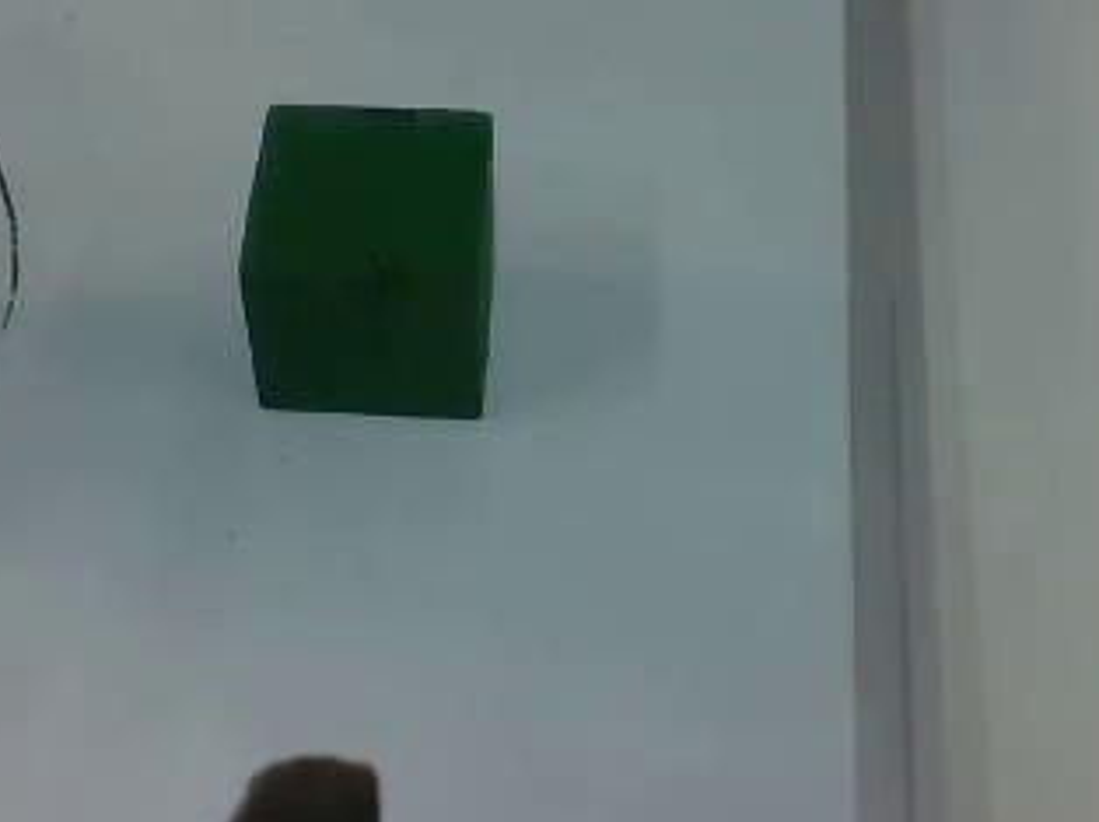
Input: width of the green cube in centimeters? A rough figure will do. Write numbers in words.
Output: Five centimetres
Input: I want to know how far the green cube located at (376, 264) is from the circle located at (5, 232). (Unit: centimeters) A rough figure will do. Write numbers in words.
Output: Twelve centimetres
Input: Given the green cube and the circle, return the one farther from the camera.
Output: The circle
